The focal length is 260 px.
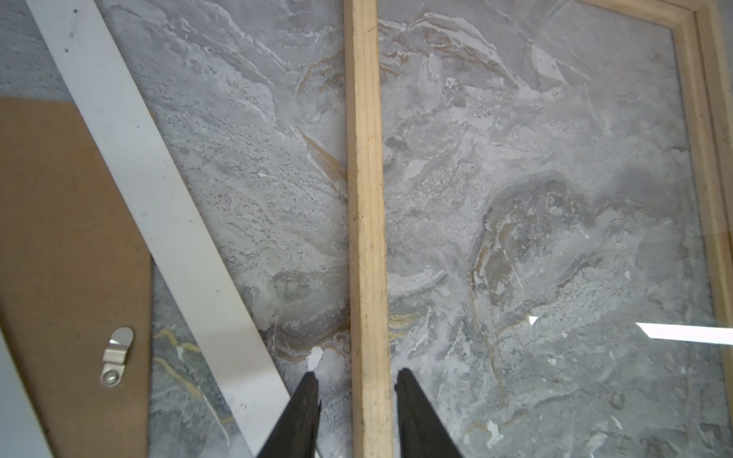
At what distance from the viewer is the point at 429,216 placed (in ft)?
0.54

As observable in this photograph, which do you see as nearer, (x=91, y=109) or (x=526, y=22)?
(x=91, y=109)

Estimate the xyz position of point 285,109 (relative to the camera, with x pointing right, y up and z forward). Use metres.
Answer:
(-0.045, 0.062, 0.145)

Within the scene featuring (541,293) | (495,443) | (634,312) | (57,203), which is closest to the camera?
(57,203)

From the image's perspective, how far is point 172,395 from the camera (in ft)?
0.38

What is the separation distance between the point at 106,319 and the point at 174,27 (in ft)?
0.45

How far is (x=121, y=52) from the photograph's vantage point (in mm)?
125

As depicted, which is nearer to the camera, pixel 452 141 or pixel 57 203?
pixel 57 203

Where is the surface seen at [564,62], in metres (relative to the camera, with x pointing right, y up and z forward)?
(0.155, 0.122, 0.214)

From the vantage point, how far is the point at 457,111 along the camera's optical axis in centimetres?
17.9

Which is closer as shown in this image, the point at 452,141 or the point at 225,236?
the point at 225,236

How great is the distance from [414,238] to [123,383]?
0.506ft

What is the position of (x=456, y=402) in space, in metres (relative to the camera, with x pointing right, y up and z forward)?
(0.052, -0.095, 0.153)

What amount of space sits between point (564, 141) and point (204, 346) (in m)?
0.27

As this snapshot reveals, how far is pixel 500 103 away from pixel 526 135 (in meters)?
0.03

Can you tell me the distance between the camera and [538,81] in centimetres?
20.4

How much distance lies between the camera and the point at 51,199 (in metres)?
0.11

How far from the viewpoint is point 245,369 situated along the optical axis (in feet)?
0.40

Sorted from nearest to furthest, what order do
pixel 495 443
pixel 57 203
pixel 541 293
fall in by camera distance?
pixel 57 203
pixel 495 443
pixel 541 293

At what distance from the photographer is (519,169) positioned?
7.40 inches

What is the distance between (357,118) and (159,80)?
0.329ft

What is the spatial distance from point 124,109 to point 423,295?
177 millimetres

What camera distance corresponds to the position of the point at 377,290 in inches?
5.25
